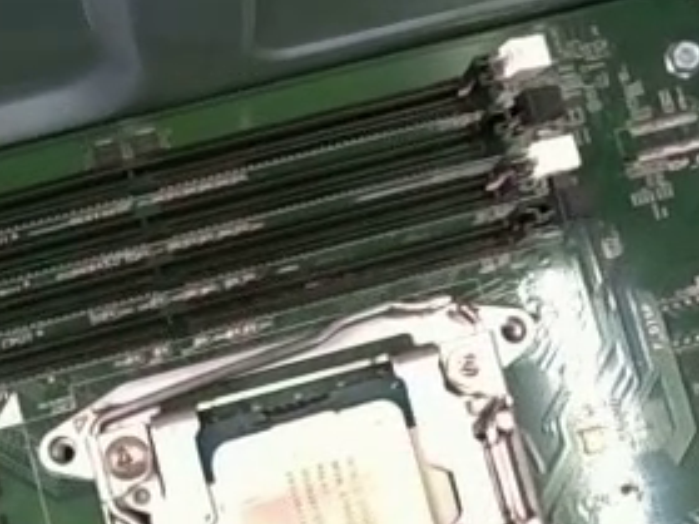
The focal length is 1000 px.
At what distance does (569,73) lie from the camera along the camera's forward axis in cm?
22.3

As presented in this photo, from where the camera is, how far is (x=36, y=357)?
0.195 metres

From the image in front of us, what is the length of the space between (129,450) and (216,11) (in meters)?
0.083

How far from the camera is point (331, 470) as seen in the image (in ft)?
0.626

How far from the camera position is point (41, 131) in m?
0.207

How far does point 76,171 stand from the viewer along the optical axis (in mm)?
205

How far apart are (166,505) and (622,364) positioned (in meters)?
0.098

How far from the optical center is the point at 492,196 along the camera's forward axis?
0.209 meters

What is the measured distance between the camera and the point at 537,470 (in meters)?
0.203

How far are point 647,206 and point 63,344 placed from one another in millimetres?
125

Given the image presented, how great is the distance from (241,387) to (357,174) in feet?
0.163

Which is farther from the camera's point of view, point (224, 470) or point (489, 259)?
point (489, 259)

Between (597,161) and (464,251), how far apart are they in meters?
0.036

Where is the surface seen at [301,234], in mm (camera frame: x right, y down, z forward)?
(-10, -5, 205)

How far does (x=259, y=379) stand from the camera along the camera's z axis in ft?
0.644

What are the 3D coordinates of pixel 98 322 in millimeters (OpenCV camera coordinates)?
(-51, 12, 199)

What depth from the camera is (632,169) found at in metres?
0.220

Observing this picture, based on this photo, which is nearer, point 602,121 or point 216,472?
point 216,472

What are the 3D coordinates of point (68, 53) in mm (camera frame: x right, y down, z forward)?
(-51, -37, 183)

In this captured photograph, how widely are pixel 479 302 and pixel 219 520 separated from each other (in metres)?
0.070

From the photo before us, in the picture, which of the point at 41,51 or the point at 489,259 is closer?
the point at 41,51
